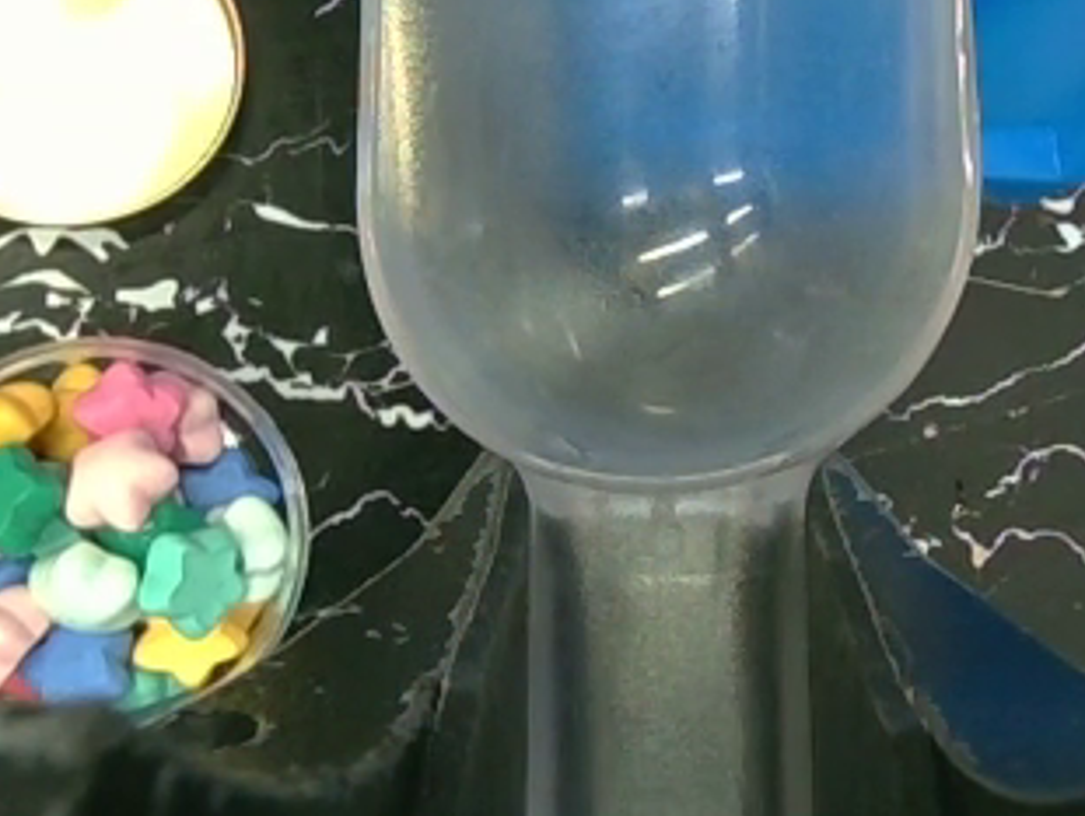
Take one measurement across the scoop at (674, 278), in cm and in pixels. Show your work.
Actual size ≈ 5.3 cm
Endpoints: (369, 278), (960, 278)
Size in the image = 960 - 369 = 591 px
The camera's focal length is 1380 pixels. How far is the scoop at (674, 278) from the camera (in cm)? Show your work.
Depth = focal length · actual size / size in the image = 1380 · 5.3 / 591 = 12.4 cm
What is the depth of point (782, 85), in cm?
11.8
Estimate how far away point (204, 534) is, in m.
0.29
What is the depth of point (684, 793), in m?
0.12
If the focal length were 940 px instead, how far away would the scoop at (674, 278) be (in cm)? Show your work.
Depth = focal length · actual size / size in the image = 940 · 5.3 / 591 = 8.4 cm
